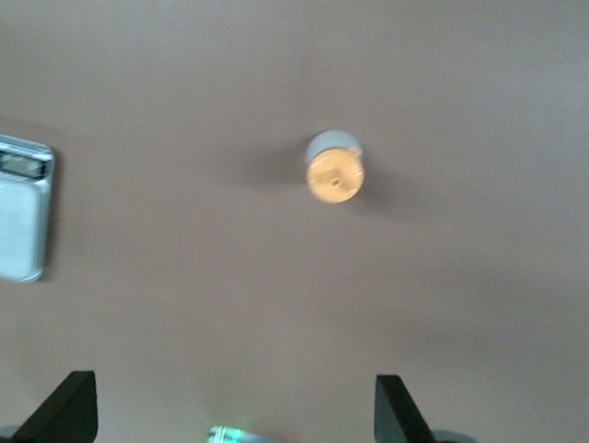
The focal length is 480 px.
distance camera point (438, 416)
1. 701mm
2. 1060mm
1

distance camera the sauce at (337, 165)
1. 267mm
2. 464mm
2

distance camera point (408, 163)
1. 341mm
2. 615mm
2

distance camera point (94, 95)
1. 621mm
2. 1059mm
1

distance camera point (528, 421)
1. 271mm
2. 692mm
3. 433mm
2

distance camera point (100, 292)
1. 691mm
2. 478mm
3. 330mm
1

